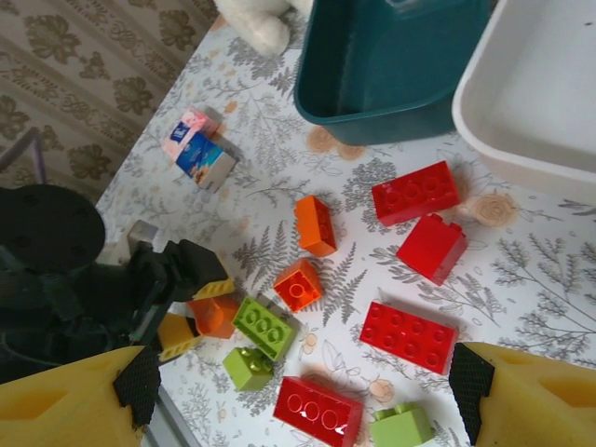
When the red studded bricks is dragged toward the photo's centre, which side of it trails, right or left?
Right
Pick the item nearer the photo's right edge: the light green studded brick seen at (265,326) or the red studded bricks?
The red studded bricks
